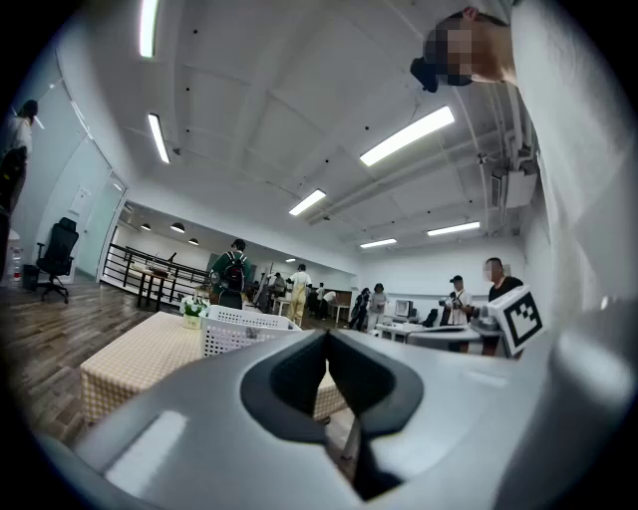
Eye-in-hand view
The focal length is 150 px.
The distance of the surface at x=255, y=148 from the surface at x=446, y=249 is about 5.77 metres.
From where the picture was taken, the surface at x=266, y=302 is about 3.70 metres away.
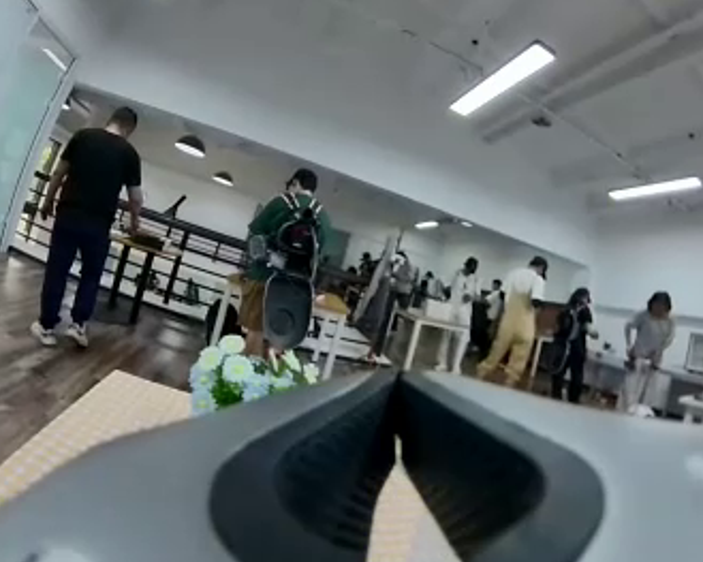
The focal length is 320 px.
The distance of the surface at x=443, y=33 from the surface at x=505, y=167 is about 2.22 metres.
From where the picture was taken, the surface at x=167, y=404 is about 0.57 metres away.
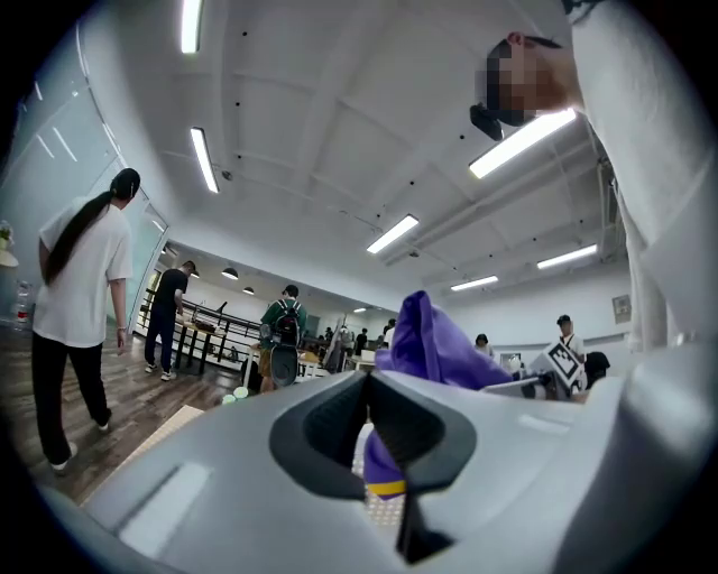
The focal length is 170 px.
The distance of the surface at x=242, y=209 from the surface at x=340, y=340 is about 3.67 metres.
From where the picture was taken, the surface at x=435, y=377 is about 0.15 metres away.
